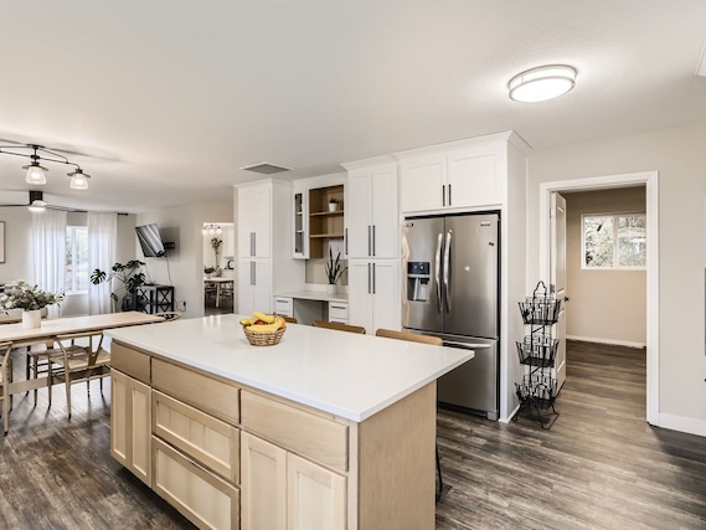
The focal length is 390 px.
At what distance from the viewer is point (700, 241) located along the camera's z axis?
3179mm

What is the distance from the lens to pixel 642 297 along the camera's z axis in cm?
602

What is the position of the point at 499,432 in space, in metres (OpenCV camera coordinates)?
(1.17, 1.34, 3.20)

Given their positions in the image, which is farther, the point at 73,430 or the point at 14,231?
the point at 14,231

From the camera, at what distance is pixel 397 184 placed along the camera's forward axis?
13.0ft

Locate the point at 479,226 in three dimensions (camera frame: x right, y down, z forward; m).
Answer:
(1.09, -0.34, 3.45)

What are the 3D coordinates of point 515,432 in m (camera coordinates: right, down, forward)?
(1.29, 1.34, 3.19)

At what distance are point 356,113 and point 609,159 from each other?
229 cm

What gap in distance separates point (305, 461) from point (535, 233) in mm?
3236

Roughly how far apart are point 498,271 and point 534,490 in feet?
5.43

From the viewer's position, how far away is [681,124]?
10.3 feet

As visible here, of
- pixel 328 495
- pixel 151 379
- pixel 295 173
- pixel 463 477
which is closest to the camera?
pixel 328 495

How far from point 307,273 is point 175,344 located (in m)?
3.42

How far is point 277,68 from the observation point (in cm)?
211

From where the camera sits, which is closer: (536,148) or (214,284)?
(536,148)

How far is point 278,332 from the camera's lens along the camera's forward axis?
2.12m

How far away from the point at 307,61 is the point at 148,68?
875 millimetres

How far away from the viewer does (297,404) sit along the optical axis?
1.44 meters

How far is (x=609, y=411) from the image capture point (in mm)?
3621

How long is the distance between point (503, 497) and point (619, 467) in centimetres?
96

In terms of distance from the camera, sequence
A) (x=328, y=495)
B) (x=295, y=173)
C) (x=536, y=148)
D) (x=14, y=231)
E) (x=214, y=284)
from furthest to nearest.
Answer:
(x=214, y=284) → (x=14, y=231) → (x=295, y=173) → (x=536, y=148) → (x=328, y=495)

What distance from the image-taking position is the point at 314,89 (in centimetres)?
238
